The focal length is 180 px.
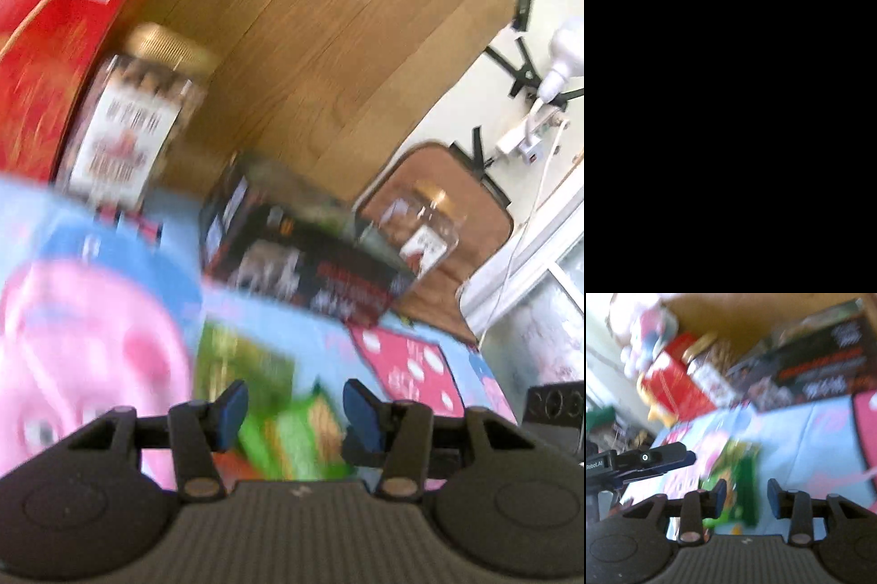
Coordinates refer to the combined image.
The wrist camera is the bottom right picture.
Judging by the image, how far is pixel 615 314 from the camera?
480 mm

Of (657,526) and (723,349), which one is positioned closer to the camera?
(657,526)

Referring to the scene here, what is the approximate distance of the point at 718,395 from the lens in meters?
0.385

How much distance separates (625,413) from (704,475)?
0.749m

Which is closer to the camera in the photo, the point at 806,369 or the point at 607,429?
the point at 806,369

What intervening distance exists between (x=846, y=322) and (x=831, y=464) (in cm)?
13.0

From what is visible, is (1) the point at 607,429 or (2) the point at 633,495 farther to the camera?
(1) the point at 607,429

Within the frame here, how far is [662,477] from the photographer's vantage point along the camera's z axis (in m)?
0.387

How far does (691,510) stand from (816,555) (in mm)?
53

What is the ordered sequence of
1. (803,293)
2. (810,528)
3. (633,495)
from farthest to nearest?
(633,495), (803,293), (810,528)

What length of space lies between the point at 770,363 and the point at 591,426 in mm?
907

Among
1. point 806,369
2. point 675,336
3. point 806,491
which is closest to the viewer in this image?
point 806,491

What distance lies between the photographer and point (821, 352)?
16.0cm

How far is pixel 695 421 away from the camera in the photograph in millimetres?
496

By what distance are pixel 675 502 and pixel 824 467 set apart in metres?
0.118

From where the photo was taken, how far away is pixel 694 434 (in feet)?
1.420

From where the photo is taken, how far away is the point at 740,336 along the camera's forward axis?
0.402 metres

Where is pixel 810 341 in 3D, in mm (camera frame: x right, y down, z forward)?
(78, -98, 158)

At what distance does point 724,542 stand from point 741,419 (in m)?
0.268

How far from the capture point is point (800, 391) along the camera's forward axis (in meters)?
0.213

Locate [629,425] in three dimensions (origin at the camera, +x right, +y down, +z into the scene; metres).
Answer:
(-0.486, -0.062, 0.799)

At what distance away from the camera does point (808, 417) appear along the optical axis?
19.7 cm

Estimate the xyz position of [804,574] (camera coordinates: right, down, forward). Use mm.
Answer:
(19, 37, 38)
